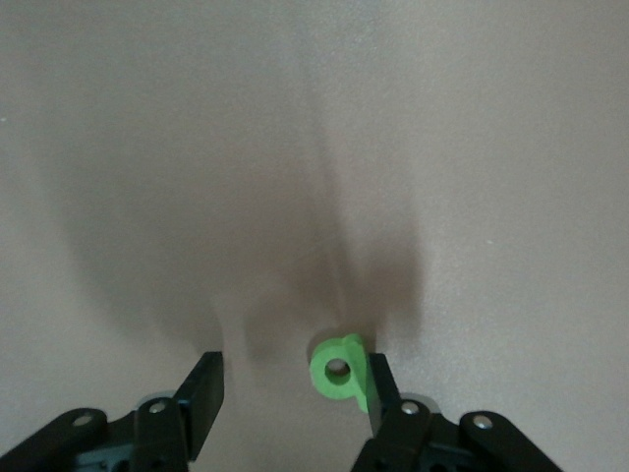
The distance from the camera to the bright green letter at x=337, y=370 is 15.9cm.
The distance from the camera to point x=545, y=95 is 13.8cm.
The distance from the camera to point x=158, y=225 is 15.4cm.
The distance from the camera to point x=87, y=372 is 16.6cm.
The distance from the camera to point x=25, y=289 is 16.1cm.
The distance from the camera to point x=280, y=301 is 15.7cm.
